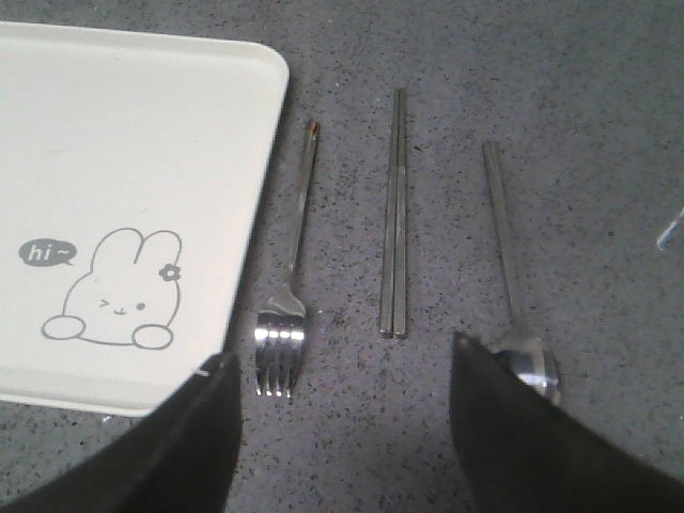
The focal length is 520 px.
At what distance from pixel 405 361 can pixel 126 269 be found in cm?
15.9

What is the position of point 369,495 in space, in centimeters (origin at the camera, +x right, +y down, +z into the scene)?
(1.3, 11.0, 23.2)

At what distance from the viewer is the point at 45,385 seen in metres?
0.26

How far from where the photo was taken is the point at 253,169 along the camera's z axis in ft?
1.09

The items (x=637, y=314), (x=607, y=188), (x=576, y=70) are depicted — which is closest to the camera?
(x=637, y=314)

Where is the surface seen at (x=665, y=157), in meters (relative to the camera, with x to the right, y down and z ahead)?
(0.208, -0.055, 0.339)

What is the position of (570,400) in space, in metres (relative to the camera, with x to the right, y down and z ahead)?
(0.111, 0.075, 0.255)

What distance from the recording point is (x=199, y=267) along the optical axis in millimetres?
292

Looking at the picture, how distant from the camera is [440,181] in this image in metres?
0.33

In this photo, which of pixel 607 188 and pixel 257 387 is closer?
pixel 257 387

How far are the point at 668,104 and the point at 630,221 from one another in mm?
114

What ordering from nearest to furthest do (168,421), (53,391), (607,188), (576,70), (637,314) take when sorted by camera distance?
1. (168,421)
2. (53,391)
3. (637,314)
4. (607,188)
5. (576,70)

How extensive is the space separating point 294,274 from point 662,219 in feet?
0.71

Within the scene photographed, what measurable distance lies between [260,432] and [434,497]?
0.08 metres

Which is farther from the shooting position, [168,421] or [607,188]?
[607,188]

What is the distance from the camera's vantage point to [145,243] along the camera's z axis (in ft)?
0.99

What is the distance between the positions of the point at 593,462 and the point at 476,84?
13.48 inches

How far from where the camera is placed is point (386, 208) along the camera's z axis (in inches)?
12.33

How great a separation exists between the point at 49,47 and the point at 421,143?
283 mm

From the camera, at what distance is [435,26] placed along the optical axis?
1.352ft

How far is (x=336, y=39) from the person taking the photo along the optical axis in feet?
1.32

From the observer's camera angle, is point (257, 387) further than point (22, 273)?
No

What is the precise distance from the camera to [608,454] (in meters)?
0.07
